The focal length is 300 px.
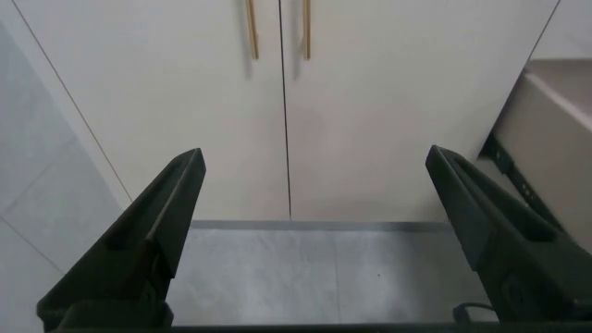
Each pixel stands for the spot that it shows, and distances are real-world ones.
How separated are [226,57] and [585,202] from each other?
572mm

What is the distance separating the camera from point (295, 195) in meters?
0.718

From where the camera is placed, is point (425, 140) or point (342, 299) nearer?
point (425, 140)

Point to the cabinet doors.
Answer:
[277, 102]

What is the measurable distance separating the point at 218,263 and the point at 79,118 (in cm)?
46.3

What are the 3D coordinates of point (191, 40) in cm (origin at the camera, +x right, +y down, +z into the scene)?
(-16.0, -19.9, 47.6)

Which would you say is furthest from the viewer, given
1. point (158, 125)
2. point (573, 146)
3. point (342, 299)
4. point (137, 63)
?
point (342, 299)

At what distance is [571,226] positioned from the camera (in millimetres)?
439

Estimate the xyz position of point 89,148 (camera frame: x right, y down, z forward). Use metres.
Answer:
(-0.424, -0.038, 0.625)

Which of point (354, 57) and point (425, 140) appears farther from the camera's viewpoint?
point (425, 140)

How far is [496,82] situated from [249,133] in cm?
45.2

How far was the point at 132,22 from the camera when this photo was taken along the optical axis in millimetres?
459

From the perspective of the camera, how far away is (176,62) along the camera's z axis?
0.502 m

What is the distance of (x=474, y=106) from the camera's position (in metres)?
0.551

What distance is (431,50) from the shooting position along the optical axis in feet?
1.582

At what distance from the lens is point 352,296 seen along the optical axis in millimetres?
731

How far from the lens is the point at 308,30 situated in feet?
1.455

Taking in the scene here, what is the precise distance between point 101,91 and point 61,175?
0.612 ft
